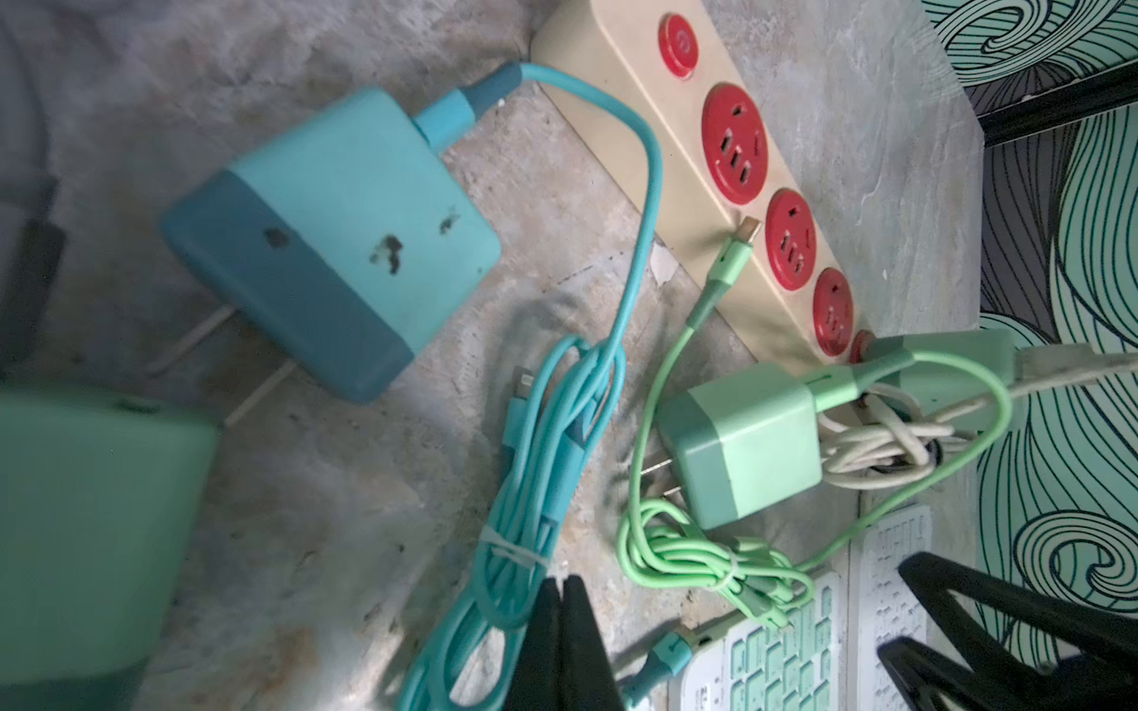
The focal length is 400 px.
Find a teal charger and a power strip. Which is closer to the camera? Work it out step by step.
Teal charger: pixel (338, 235), depth ≈ 7.0 cm
Power strip: pixel (646, 50), depth ≈ 11.3 cm
Comparison: 7.0 < 11.3
Closer: teal charger
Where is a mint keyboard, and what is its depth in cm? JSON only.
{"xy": [768, 670], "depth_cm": 19.4}
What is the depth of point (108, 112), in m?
0.07
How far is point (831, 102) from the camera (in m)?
0.25
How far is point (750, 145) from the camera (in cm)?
13.9
